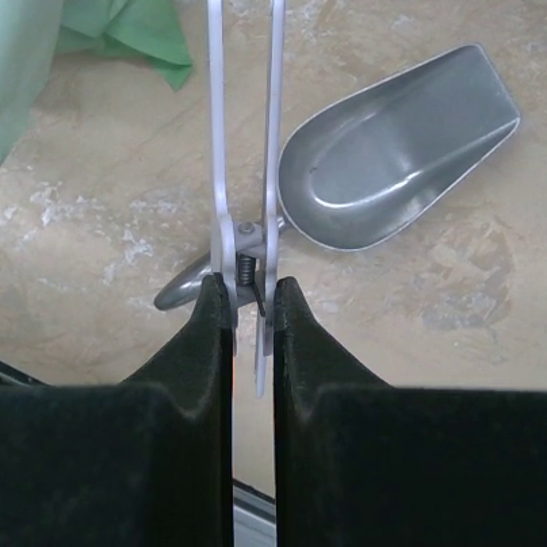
What is the real-world size of the shiny metal scoop at (366, 164) at its longest in inches? Tell me briefly. Answer: Probably 5.5 inches.
The shiny metal scoop at (366, 164) width in inches? Tell me briefly. Answer: 3.0 inches or so.
What's the straight distance from the light green bag at (119, 11) over to the shiny metal scoop at (366, 164) in inches? Tell me briefly. Answer: Straight line: 6.6 inches.
